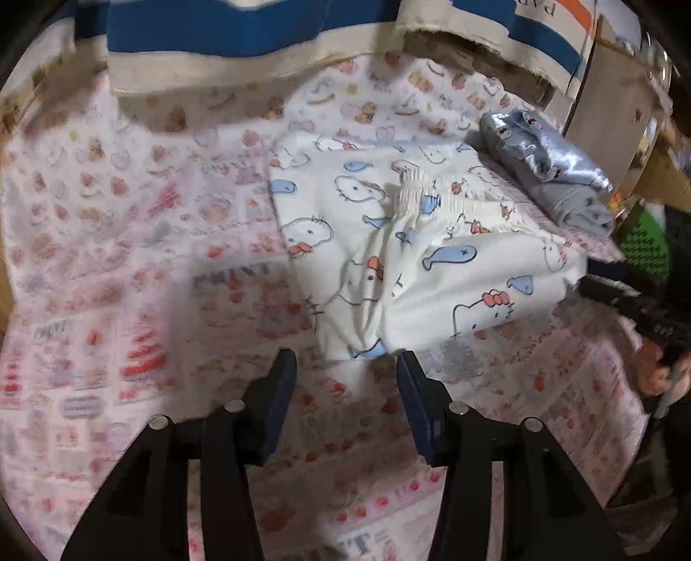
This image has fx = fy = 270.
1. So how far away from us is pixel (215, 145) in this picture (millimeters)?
275mm
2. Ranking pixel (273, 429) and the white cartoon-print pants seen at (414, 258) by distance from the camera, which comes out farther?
the white cartoon-print pants seen at (414, 258)
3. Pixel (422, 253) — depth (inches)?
5.9in
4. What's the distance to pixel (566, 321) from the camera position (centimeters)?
17.1cm
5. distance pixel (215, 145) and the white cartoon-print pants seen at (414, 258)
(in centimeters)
29.3cm
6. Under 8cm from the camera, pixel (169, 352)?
no
